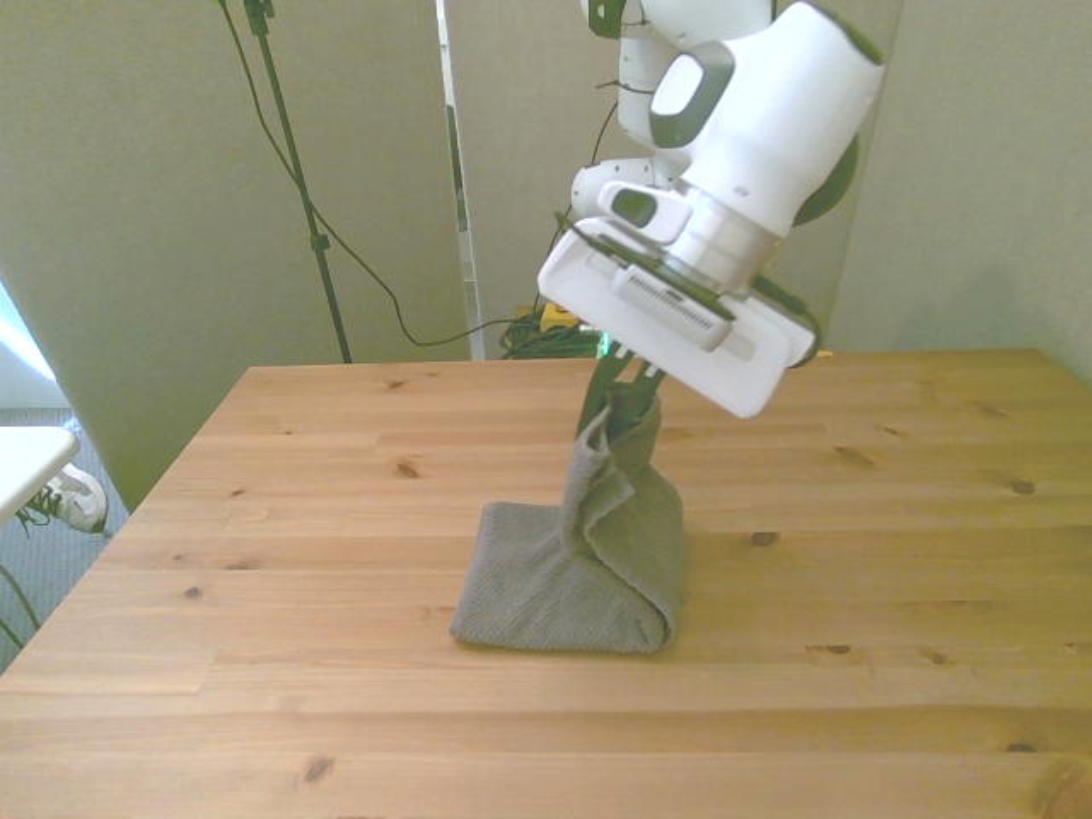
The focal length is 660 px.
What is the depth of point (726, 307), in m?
0.482
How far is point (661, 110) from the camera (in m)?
0.498
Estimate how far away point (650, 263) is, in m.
0.487
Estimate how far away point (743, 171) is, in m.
0.433
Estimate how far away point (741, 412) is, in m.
0.502
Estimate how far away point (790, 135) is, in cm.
41.6
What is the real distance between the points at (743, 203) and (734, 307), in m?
0.076
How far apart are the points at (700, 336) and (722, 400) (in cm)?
5.2
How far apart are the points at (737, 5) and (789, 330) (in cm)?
34.0
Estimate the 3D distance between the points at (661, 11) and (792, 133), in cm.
30.6
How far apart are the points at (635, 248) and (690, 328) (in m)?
0.072
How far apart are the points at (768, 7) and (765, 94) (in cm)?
26.9
